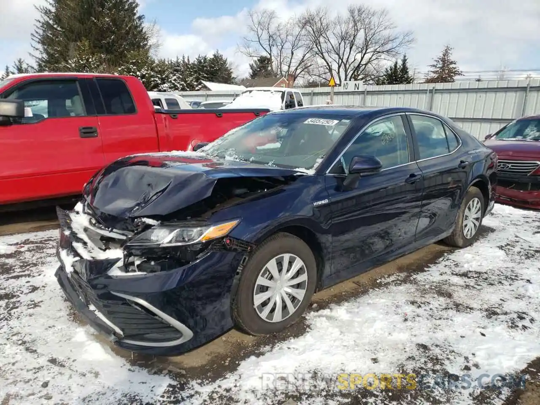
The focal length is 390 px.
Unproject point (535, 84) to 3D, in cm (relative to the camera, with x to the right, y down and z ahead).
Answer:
(870, -387, 1293)

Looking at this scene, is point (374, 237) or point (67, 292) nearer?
point (67, 292)

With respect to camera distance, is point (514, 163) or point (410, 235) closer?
point (410, 235)

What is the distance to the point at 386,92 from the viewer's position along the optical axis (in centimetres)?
1703

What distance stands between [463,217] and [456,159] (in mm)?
701

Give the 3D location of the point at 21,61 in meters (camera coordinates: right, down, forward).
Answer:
(-28.20, -15.98, 44.78)

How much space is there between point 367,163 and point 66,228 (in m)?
2.32

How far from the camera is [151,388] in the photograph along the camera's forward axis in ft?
7.61

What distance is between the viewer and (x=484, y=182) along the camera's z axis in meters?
4.79

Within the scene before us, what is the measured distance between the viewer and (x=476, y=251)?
468cm

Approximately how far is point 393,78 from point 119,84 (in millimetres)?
32336

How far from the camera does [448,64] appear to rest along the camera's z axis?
4444 centimetres

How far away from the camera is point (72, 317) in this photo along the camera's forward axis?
3.03 m

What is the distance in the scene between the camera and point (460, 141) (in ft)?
14.9

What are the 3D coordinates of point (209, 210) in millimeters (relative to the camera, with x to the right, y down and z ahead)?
(-394, 50, 2549)

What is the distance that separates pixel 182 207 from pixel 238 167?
0.56 m

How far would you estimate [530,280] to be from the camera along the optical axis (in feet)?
12.7

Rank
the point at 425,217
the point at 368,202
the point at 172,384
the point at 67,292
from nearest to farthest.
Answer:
the point at 172,384, the point at 67,292, the point at 368,202, the point at 425,217

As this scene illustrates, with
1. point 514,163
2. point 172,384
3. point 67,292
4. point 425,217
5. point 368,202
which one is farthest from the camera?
point 514,163

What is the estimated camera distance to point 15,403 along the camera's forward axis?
217 centimetres

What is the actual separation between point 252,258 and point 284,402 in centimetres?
86

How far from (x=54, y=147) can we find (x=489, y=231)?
5773 mm

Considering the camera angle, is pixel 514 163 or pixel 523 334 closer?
pixel 523 334
